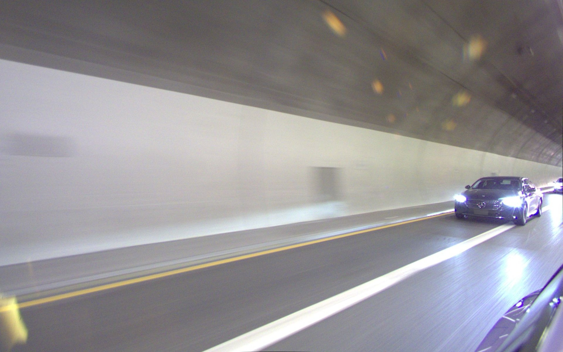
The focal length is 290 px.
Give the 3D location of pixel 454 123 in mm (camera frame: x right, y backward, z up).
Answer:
(9135, -15042, 2419)

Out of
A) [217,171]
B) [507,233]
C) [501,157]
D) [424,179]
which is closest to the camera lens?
[217,171]

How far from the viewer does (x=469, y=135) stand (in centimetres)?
1714

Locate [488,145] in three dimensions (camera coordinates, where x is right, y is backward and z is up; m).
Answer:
(14.50, -20.03, 1.83)

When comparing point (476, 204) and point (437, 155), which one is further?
point (437, 155)

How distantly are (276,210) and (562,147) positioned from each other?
49013 mm

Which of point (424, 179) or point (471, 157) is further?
point (471, 157)

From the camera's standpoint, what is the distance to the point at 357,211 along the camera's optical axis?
10041 millimetres

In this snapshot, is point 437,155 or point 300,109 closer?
point 300,109

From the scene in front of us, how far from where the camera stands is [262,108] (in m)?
7.50

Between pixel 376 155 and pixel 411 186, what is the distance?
9.91 feet

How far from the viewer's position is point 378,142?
37.2ft

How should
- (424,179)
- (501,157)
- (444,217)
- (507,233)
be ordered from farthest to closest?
1. (501,157)
2. (424,179)
3. (444,217)
4. (507,233)

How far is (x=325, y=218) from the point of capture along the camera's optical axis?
876cm

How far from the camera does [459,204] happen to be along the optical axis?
987 cm

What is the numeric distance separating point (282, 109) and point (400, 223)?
4.85 metres

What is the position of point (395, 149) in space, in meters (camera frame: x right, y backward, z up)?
(4.95, -12.25, 0.93)

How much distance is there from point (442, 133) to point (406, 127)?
3582 millimetres

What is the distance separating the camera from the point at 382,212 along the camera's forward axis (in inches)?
410

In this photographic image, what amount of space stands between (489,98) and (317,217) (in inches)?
515

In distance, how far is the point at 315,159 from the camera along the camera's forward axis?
29.9 ft

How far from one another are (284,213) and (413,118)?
7774 millimetres

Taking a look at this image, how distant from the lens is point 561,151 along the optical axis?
40.8 metres
